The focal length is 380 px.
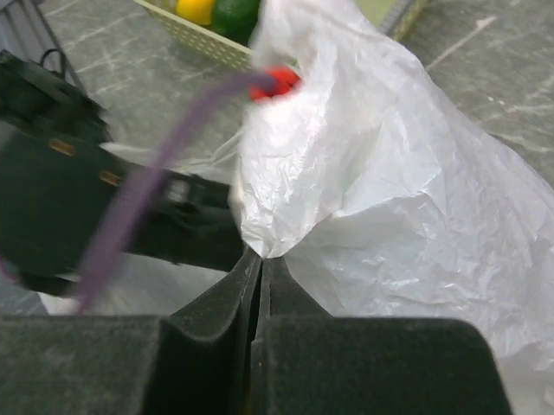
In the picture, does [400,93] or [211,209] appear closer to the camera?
[400,93]

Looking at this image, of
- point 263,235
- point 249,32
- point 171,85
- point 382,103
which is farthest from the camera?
point 171,85

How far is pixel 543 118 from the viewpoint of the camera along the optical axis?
13.97 inches

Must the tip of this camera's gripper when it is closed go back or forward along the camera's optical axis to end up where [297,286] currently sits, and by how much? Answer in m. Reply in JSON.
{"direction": "back", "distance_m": 0.049}

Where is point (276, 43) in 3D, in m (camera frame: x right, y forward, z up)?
(0.000, 0.167, 0.073)

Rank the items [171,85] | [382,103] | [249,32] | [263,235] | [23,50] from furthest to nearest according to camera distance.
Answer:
[23,50], [171,85], [249,32], [382,103], [263,235]

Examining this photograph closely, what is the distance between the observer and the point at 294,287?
0.324 ft

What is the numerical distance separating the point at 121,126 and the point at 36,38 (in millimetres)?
247

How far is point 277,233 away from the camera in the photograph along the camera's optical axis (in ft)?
0.422

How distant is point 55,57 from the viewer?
0.556 meters

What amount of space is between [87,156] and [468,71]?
1.256ft

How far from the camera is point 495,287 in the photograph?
15.5cm

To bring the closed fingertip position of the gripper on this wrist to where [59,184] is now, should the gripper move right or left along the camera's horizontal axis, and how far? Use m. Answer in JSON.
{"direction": "left", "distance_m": 0.080}

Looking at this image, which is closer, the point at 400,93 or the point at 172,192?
the point at 400,93

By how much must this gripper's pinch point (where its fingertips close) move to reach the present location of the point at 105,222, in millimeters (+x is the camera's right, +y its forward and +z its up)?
(-64, 1, 12)

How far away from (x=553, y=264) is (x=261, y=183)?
0.139 m

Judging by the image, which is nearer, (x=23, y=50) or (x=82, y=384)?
(x=82, y=384)

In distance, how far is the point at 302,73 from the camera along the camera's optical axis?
15.9cm

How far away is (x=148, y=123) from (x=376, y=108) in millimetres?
393

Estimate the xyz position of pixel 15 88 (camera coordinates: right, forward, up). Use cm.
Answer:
(-13.9, 19.8, 6.3)

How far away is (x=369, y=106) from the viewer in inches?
5.87

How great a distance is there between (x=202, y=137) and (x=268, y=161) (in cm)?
33.3

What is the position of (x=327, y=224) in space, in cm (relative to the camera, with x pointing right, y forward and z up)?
(1.9, 14.1, -0.6)

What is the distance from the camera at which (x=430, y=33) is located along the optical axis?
0.409m

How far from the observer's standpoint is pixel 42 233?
144 millimetres

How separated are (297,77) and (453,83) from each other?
0.294 m

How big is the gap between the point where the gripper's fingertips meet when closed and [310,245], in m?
0.019
